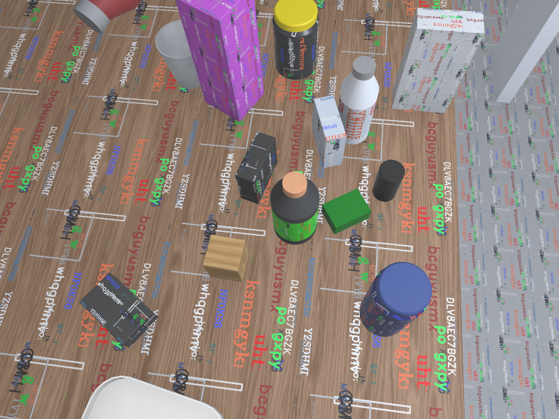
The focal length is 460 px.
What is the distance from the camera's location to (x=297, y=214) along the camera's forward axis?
57.8 centimetres

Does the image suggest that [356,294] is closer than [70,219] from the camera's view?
Yes

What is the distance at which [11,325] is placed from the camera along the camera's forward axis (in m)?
0.636

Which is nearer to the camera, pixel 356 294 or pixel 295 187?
pixel 295 187

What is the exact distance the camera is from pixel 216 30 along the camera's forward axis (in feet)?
1.911

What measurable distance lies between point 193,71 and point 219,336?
16.39 inches

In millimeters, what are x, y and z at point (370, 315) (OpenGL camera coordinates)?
(109, -127, -553)

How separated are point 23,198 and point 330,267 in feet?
1.583

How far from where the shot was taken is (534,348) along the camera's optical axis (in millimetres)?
1438

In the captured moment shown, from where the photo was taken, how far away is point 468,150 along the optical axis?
1.729m

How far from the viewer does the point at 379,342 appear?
0.609 metres

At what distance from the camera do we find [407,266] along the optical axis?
19.77 inches

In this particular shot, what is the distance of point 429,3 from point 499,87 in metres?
1.092

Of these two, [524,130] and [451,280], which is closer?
[451,280]

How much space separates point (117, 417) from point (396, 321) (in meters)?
0.367

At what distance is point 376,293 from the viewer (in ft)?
1.667

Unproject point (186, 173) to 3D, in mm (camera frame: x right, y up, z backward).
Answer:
(-145, 56, -722)

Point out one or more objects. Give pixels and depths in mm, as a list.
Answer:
- box (119,310): 608 mm
- bottle (358,99): 632 mm
- cylinder (388,180): 631 mm
- block (226,258): 605 mm
